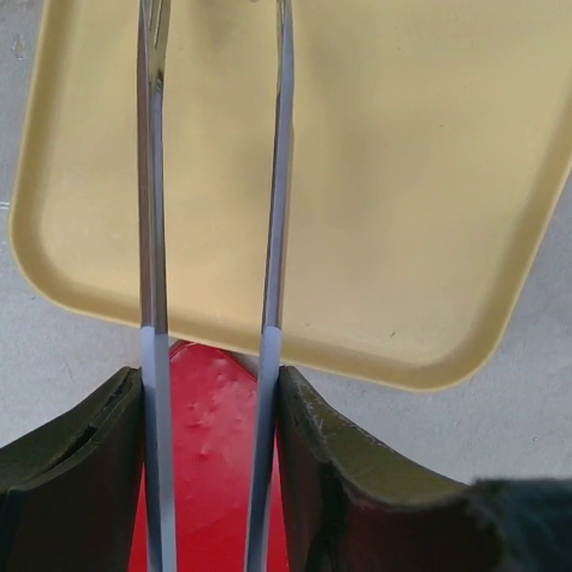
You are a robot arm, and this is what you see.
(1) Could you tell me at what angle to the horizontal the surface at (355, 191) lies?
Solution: Around 0 deg.
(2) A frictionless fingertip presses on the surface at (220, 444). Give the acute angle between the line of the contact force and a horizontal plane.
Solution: Around 89 deg.
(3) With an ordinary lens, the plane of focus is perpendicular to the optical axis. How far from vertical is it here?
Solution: Around 74 deg.
